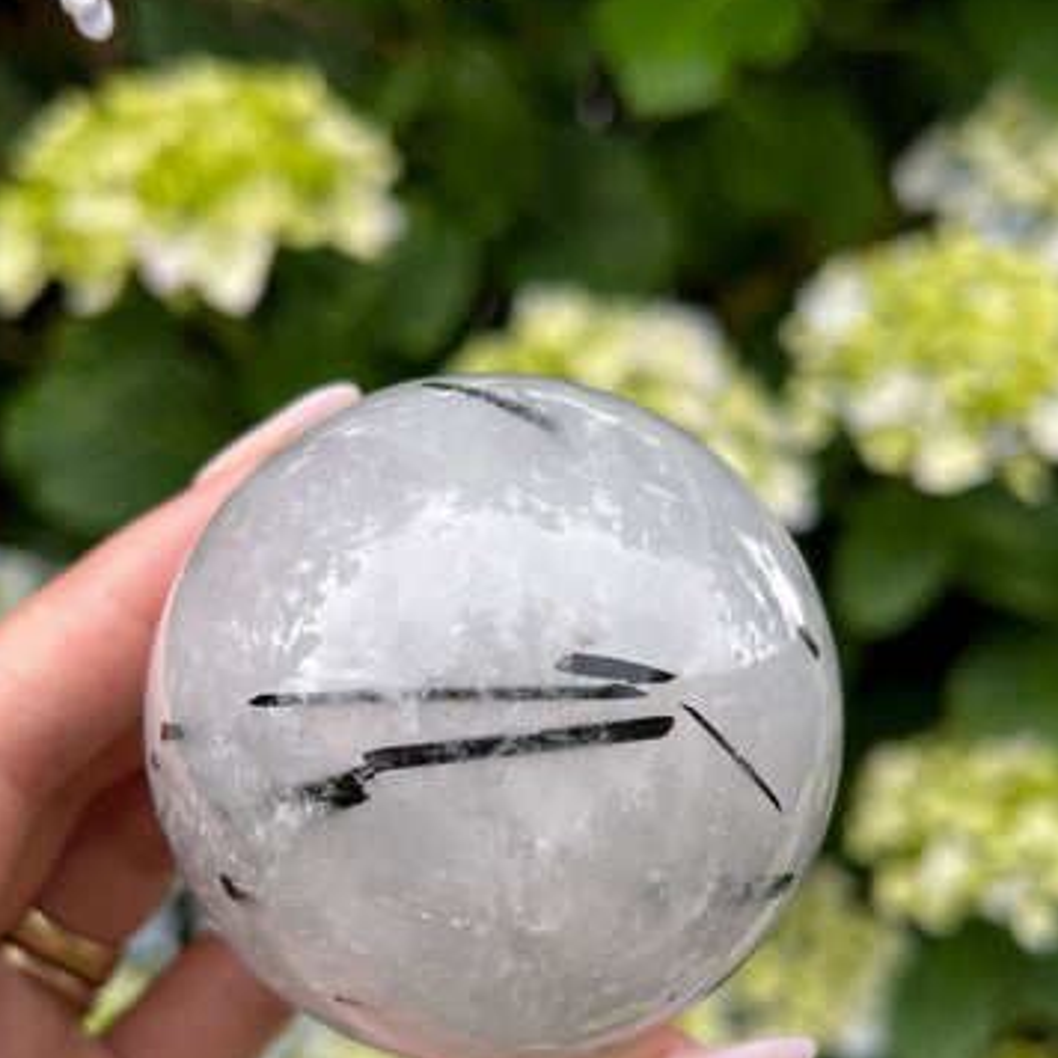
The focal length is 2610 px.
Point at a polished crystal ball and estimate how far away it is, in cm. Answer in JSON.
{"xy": [491, 717], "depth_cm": 23.4}
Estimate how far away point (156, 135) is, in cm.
33.8
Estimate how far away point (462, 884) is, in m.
0.234
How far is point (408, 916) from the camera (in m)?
0.236
